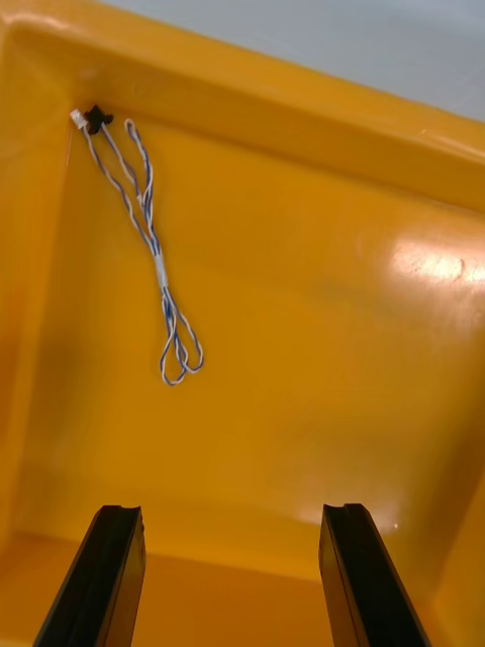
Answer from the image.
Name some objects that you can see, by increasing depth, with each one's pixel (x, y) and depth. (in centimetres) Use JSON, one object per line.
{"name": "yellow plastic bin", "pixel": [323, 238], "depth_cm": 23.2}
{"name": "blue white twisted cable", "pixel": [172, 314], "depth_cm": 23.5}

